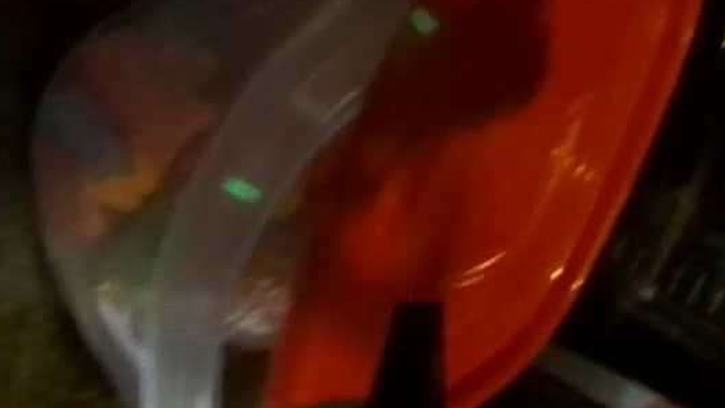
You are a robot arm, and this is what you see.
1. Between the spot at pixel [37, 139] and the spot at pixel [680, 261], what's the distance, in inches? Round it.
10 inches
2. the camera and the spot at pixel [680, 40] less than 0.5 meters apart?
yes
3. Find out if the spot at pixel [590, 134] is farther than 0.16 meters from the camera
yes
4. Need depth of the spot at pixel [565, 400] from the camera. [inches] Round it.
15 inches
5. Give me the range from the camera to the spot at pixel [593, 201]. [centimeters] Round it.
24 centimeters
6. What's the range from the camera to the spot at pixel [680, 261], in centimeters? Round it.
39 centimeters
